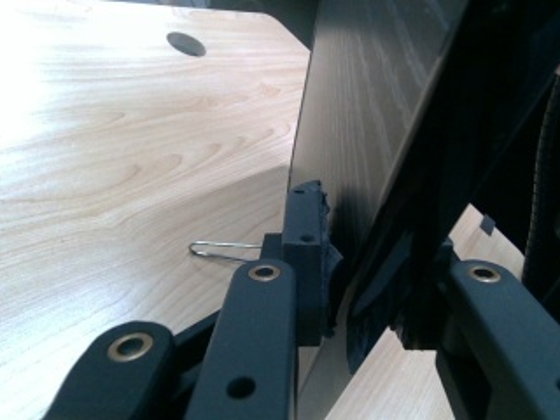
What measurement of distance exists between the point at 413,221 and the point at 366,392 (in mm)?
263

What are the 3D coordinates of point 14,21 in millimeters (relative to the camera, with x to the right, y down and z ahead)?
(-249, -177, 378)

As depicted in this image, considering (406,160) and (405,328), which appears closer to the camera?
(406,160)

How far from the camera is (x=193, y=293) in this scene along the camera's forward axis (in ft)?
0.91

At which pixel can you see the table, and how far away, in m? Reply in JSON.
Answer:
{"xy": [72, 175], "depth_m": 0.297}

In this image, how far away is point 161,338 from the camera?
64mm

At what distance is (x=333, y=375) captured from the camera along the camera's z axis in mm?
104

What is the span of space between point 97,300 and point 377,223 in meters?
0.23

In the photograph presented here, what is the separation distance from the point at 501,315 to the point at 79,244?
0.877 feet

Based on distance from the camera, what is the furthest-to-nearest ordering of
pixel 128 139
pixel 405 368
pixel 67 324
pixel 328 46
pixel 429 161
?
pixel 128 139
pixel 405 368
pixel 67 324
pixel 328 46
pixel 429 161

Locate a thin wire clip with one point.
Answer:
(219,251)

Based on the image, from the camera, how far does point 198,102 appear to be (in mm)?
425

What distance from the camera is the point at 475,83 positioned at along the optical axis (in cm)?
5.1

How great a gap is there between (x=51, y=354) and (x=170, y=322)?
0.07 meters

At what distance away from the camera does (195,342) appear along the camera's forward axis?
7.3 centimetres

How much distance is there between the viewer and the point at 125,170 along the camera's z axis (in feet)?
1.05

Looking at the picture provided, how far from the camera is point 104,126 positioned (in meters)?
0.34

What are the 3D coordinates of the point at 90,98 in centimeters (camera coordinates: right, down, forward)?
(-17.0, -10.0, 35.7)

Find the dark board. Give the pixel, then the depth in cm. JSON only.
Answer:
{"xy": [368, 112], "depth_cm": 8.3}
